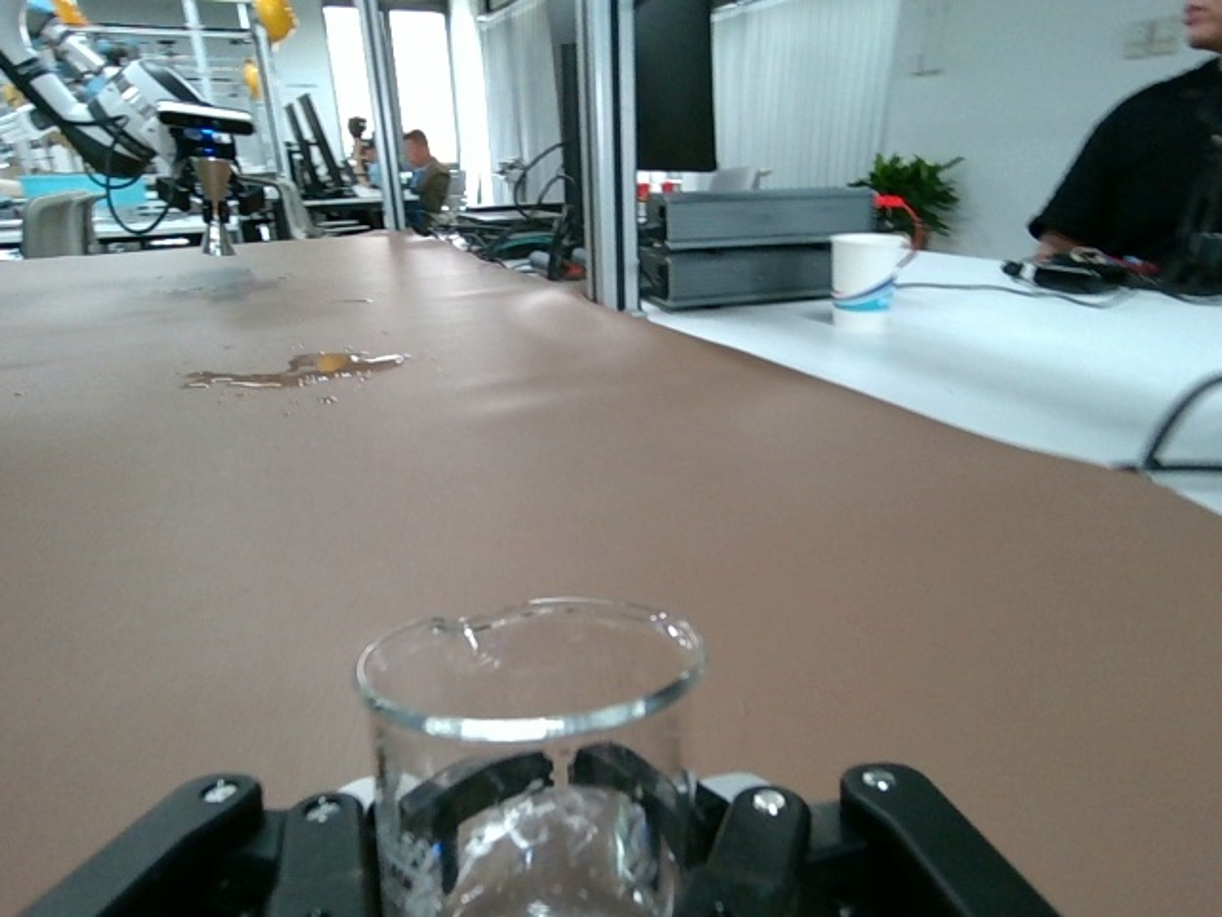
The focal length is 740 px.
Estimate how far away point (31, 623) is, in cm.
27.4
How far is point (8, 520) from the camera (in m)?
0.36
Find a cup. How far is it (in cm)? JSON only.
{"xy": [537, 788], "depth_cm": 10.2}
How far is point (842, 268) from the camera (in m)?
0.72
